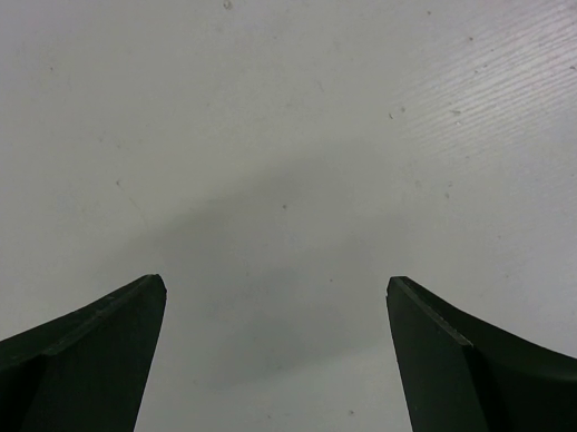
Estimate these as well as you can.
Question: How far are the point at [447, 157] and the point at [16, 272] from each other in inches? Reply in plain English.
Answer: About 13.2 inches apart.

Question: Camera distance of the point at [477, 40] in inches? Reply in plain English.
Answer: It's about 9.7 inches away.

Question: Give me the range from the camera to the point at [535, 305]. In inches, please. Reply in plain English.
Answer: Somewhere near 10.2 inches.

Question: 9 inches — is the point at [321, 413] closer than that to the camera? Answer yes or no.
Answer: No

Question: Can you see whether the point at [382, 406] or the point at [16, 272] is farther from the camera? Reply in plain English.
Answer: The point at [16, 272] is the more distant one.

Question: Could you estimate how far the point at [458, 49] is from the camera in inches? Reply in plain English.
Answer: 9.8 inches.

